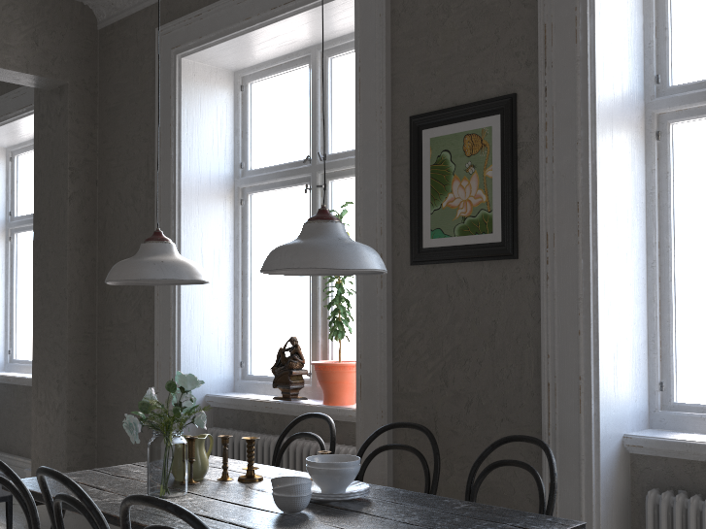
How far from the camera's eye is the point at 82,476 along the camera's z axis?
3.23 metres

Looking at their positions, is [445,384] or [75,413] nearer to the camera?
[445,384]

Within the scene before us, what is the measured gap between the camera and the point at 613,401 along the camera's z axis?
9.80ft

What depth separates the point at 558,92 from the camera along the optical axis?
3065 millimetres

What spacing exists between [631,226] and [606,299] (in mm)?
332

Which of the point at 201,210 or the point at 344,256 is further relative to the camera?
the point at 201,210

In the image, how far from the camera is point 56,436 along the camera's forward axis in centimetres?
524

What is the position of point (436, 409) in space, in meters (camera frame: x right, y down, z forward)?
(0.33, 0.58, 3.42)

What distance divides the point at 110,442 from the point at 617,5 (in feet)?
12.3

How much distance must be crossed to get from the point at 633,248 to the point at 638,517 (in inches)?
38.1

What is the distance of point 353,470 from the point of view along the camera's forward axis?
2.73 m

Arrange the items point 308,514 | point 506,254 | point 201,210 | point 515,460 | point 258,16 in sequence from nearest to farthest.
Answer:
point 308,514
point 515,460
point 506,254
point 258,16
point 201,210

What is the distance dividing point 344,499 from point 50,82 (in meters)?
3.71

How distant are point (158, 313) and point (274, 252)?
2.50 meters

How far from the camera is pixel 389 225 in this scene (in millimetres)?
3632

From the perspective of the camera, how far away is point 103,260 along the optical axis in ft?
17.4

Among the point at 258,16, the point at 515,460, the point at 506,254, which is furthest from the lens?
the point at 258,16

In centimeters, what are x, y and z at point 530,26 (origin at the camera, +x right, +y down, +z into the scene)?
(65, -87, 320)

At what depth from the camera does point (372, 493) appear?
288cm

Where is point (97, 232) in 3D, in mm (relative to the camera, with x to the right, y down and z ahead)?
(-1589, -198, 5376)

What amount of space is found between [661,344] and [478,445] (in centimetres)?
78

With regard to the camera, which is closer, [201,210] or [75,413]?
[201,210]

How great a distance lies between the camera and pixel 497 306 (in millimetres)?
3239
